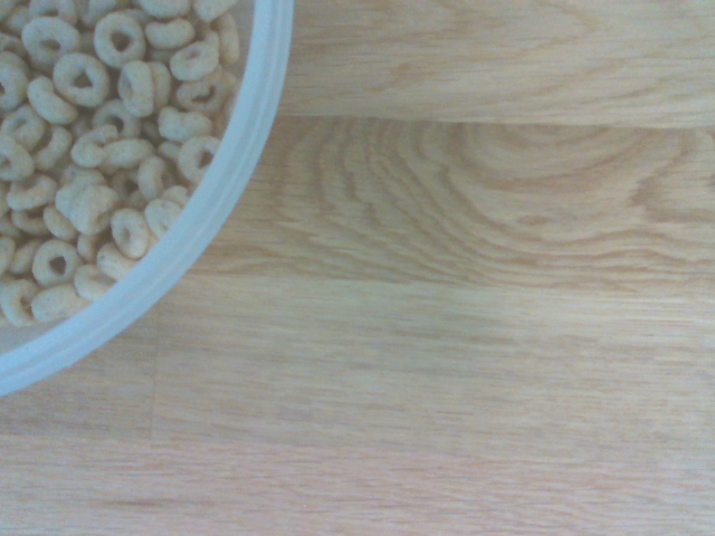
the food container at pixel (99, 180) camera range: 19.6 centimeters.
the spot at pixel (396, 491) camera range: 20.1 centimeters.
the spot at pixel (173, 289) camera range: 20.8 centimeters.
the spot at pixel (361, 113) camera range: 21.1 centimeters.
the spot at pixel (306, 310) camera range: 20.6 centimeters.
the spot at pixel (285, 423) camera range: 20.4 centimeters.
